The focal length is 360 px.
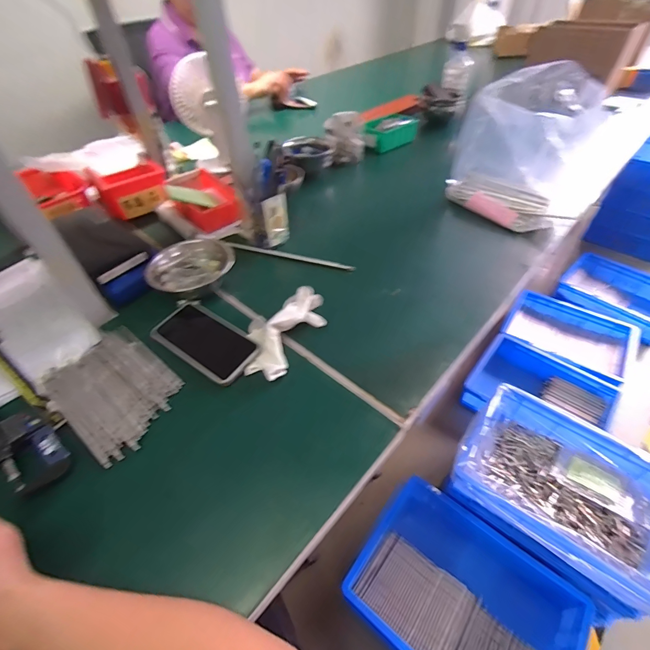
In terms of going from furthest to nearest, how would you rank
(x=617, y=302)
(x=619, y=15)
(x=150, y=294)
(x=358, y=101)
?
1. (x=358, y=101)
2. (x=617, y=302)
3. (x=619, y=15)
4. (x=150, y=294)

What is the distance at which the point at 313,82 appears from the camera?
1.341 m

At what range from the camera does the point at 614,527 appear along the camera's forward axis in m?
0.745

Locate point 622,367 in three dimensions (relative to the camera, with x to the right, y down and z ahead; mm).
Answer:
(979, 140, 1176)

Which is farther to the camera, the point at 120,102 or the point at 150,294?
the point at 120,102

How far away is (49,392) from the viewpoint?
1.409ft

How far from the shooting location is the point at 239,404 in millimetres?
444

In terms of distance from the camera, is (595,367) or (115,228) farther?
(595,367)

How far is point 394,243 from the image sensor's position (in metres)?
0.757

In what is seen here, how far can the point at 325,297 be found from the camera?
56.0 centimetres

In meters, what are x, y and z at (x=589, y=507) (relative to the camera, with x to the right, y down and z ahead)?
(0.574, 0.397, 0.776)

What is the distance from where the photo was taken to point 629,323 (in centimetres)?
128.6

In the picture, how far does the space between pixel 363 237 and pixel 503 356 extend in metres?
0.828

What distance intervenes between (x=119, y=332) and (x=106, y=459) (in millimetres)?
188

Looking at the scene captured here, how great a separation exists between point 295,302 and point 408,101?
97.4cm

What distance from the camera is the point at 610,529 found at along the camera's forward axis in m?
0.743

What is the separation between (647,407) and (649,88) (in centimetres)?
103.2

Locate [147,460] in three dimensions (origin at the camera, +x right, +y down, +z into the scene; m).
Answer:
(-0.193, 0.148, 0.388)

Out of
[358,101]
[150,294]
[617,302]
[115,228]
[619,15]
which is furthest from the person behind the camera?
[358,101]

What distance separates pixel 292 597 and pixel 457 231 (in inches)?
36.64

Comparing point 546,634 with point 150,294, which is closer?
point 150,294

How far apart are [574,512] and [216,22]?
3.595 ft

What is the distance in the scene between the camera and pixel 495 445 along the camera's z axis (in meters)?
0.902
